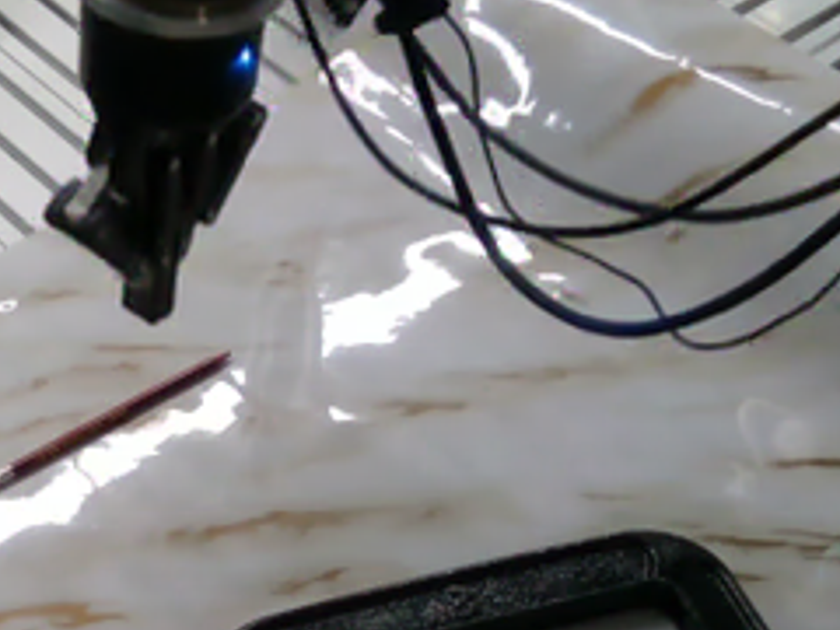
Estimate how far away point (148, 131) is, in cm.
66.4
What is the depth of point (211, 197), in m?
0.735
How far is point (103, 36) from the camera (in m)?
0.631
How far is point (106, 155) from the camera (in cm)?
66.6
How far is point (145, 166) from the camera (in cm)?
67.6
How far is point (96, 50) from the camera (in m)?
0.639
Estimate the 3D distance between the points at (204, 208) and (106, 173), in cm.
7.8
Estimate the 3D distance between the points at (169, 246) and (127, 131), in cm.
9.0
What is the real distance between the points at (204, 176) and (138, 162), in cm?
4.7
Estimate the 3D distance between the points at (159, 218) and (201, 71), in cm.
8.3
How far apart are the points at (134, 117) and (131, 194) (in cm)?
4.4
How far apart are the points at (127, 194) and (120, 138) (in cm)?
3.3
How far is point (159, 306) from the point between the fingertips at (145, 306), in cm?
1.5
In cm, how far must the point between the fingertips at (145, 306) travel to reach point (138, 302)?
2.1
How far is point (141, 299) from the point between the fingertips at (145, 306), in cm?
2.1
